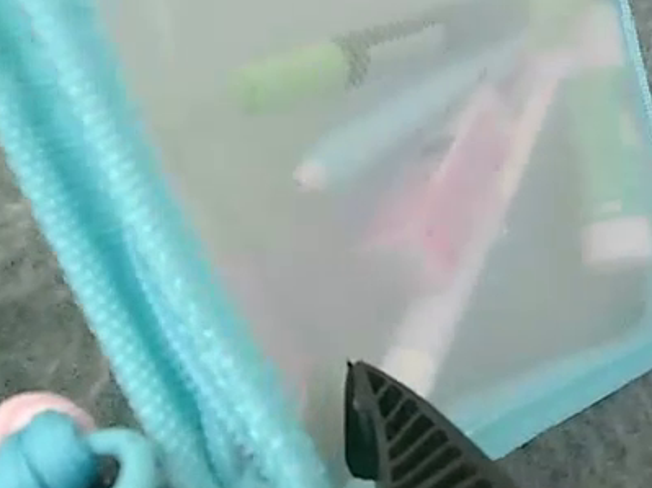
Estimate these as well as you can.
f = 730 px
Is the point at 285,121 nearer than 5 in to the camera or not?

nope

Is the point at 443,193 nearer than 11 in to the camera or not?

yep

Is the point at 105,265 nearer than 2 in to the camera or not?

nope

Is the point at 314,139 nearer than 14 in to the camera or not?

yep

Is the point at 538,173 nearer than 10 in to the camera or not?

yep

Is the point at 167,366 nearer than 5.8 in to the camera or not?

yep

